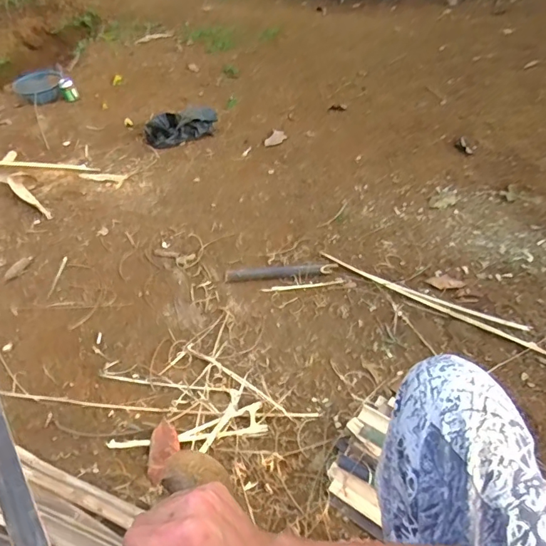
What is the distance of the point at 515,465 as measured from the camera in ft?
1.509

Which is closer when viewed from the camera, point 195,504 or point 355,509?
point 195,504

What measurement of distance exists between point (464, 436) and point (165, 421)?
688mm

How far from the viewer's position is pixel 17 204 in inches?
66.22

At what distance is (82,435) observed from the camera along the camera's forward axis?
1.015 meters

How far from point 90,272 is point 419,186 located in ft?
3.700

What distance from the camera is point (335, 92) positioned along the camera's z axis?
92.82 inches

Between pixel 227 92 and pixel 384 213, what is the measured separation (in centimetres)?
114.6

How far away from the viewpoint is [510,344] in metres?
1.138

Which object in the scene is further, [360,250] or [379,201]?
[379,201]

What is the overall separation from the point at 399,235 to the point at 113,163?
113.9 cm

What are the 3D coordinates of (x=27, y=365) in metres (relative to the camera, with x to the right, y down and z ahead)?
(-0.600, 0.228, 1.153)

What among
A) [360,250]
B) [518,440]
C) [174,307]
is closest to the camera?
[518,440]

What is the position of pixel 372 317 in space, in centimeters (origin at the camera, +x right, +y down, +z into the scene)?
(26.1, 11.6, 124.0)

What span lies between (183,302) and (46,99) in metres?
1.557

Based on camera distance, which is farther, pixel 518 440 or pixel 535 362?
pixel 535 362

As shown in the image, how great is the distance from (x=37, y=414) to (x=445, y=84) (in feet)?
7.343

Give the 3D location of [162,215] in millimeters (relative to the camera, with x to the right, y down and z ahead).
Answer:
(-378, -196, 1612)

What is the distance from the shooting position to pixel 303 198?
1.658 meters

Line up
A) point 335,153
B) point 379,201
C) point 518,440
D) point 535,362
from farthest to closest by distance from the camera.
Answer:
1. point 335,153
2. point 379,201
3. point 535,362
4. point 518,440

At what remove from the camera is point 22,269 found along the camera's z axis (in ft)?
4.654

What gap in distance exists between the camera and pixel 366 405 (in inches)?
40.35

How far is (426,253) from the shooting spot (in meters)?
1.388
